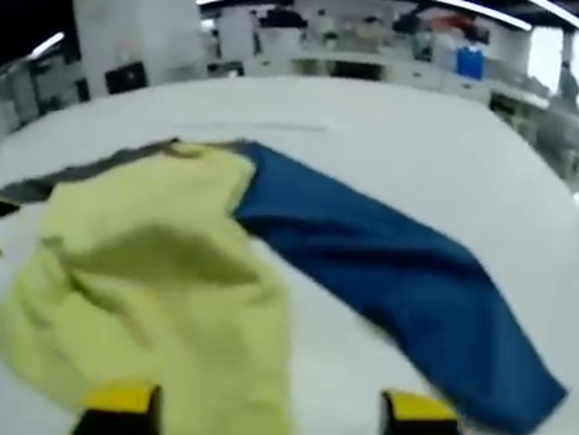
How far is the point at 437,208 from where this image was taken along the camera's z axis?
0.862 ft

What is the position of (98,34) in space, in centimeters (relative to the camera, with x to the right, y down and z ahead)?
(-185.5, -194.8, 215.9)

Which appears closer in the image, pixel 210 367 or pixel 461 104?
pixel 210 367

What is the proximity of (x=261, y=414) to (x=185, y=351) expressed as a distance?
59mm

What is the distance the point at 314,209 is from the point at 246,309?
0.372 feet

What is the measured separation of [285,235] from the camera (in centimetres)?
23.3

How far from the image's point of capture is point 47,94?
3375 millimetres

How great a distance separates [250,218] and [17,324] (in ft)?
0.746

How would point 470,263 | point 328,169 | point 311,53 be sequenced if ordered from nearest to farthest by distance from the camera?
point 470,263 → point 328,169 → point 311,53

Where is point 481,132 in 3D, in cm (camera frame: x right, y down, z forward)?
(34.9, -16.1, 44.6)

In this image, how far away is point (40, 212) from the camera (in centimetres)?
30.7

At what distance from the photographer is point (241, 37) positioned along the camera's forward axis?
2.140m

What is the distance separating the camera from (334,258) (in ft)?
0.707

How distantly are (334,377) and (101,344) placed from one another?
149 mm

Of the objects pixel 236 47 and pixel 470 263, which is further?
pixel 236 47

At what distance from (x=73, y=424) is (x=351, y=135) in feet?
1.433

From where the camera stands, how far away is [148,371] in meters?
0.141

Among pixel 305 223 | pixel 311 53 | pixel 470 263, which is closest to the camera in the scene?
pixel 470 263

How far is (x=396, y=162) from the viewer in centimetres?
33.9

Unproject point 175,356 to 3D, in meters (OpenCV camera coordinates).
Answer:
(-0.066, 0.080, 0.150)

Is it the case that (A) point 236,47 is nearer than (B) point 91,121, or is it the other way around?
(B) point 91,121

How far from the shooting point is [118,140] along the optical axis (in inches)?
19.46

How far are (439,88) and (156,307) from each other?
2351mm
